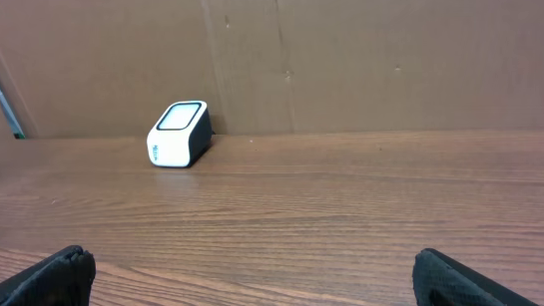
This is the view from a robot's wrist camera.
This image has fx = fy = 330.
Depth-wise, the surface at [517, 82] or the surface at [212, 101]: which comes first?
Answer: the surface at [517, 82]
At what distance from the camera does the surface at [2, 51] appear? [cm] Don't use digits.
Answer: eighty-one centimetres
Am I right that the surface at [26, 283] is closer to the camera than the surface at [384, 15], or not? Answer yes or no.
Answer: yes
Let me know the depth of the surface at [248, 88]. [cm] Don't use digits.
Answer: sixty-five centimetres
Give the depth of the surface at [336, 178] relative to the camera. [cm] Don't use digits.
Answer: forty-nine centimetres
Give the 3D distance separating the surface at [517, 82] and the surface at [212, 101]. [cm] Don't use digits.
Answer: fifty-four centimetres
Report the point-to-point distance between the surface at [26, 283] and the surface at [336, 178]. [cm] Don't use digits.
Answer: forty-four centimetres
